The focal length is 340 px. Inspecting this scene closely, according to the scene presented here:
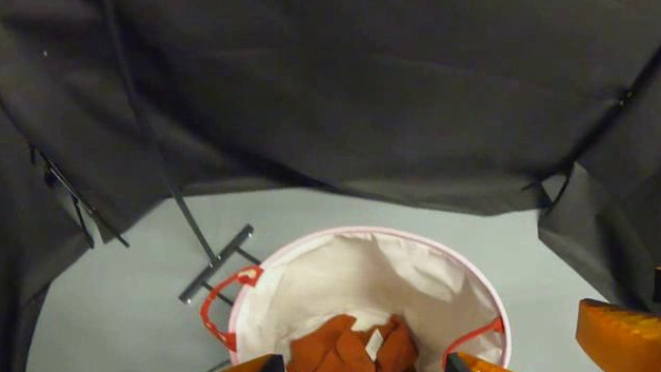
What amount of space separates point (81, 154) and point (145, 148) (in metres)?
0.22

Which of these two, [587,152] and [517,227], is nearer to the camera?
[587,152]

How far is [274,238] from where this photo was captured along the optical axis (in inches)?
39.03

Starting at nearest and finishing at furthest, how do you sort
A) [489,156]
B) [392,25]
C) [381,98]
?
1. [392,25]
2. [381,98]
3. [489,156]

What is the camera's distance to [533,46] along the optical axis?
57.5cm

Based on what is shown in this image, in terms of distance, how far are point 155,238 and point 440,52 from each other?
3.310 feet

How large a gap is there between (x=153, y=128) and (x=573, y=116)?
3.690 ft

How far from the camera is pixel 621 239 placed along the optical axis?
766 mm

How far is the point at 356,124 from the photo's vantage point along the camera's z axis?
765 mm

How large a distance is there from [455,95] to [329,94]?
0.28 m

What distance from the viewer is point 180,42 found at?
0.59 metres

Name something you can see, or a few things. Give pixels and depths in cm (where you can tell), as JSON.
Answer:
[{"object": "round white laundry hamper", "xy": [367, 265]}, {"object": "rust-orange garment", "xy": [355, 364], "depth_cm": 44.0}]

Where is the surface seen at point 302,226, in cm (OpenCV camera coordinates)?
(-8.6, 13.7, 101.4)

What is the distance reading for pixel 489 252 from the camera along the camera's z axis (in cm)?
101.6

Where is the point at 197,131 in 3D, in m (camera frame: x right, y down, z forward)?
(-0.335, -0.158, 0.791)

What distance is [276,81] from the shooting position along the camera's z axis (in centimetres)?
67.6

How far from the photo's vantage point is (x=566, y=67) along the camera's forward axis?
61.1 centimetres

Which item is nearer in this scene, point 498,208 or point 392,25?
point 392,25
